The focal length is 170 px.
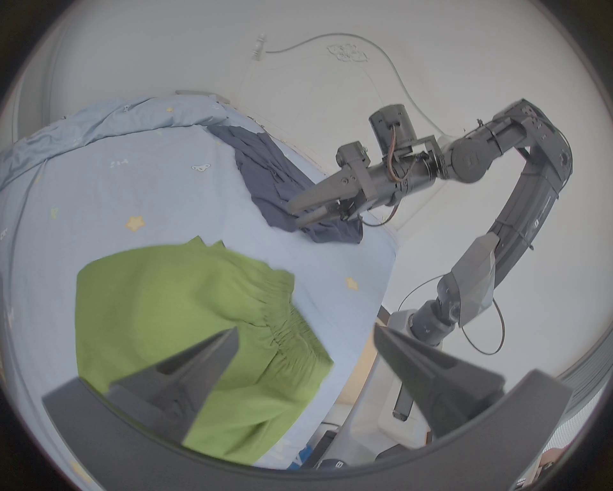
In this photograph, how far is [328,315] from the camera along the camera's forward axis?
28.5 cm

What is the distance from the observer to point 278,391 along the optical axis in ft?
0.56

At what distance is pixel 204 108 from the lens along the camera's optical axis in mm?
528

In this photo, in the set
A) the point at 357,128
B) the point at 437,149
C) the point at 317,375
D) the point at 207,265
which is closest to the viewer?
the point at 437,149

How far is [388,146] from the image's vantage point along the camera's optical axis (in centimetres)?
17.1

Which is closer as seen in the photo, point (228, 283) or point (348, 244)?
point (228, 283)

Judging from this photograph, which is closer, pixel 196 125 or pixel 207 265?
pixel 207 265

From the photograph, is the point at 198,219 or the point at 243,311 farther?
the point at 198,219

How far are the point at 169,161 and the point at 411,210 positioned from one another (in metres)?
0.86

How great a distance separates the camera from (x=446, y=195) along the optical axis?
0.51 metres

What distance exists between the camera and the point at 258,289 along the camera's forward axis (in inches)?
10.10

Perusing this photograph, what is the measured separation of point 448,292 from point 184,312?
42.1 centimetres

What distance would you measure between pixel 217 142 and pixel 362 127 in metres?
0.58

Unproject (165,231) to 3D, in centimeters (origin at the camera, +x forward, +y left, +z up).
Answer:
(23.0, 24.1, 2.4)

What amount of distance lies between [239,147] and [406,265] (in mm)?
865

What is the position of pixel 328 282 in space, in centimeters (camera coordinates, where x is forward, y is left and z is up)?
(33.4, -4.5, -7.6)

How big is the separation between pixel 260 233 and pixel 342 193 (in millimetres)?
216

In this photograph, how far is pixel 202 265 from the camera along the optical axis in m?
0.23

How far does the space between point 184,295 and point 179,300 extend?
0.01 m

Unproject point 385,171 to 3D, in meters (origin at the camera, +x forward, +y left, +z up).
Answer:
(0.173, -0.093, 0.087)

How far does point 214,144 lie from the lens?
1.538 ft

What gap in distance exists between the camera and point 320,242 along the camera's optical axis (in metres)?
0.40

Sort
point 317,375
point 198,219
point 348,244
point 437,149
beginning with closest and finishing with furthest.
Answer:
point 437,149 < point 317,375 < point 198,219 < point 348,244
